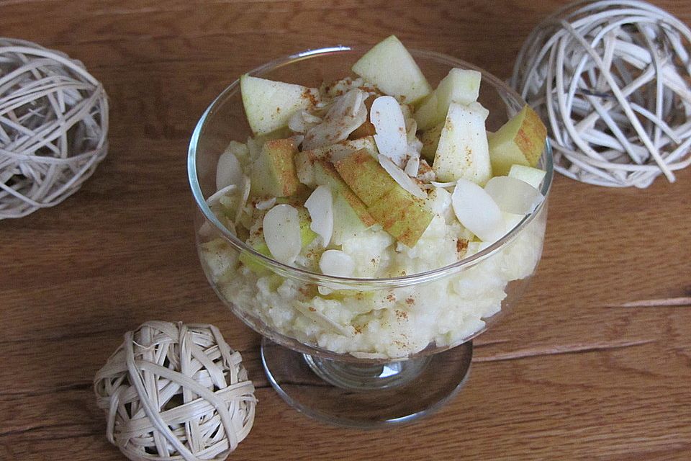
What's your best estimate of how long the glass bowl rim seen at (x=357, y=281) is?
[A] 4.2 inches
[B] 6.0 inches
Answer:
A
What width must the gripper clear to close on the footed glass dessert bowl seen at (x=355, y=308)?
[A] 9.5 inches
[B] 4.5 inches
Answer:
B
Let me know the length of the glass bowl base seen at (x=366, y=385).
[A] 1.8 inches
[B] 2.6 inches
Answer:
B
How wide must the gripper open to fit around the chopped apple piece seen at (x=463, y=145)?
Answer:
0.6 inches
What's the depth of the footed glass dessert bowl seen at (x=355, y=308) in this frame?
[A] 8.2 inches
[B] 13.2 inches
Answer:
B
